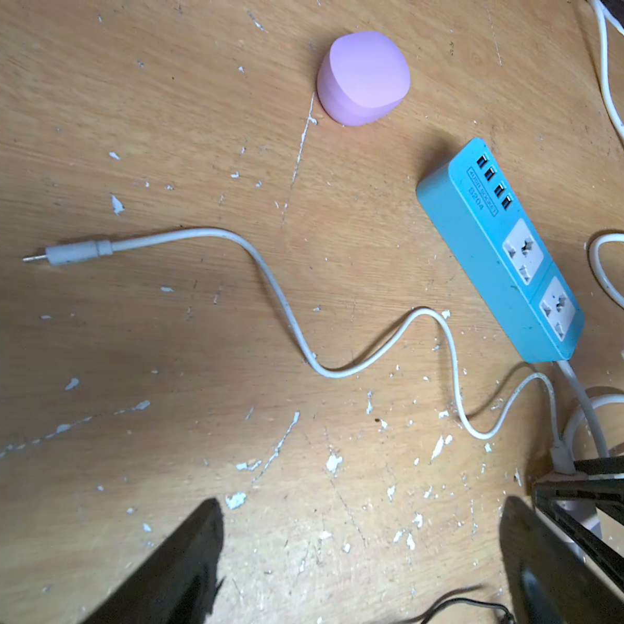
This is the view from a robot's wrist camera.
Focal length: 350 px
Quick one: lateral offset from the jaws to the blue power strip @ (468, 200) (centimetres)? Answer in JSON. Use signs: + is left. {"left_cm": -7.3}
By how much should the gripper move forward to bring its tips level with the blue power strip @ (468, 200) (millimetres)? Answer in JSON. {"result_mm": 166}
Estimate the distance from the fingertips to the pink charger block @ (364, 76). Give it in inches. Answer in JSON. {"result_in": 8.1}
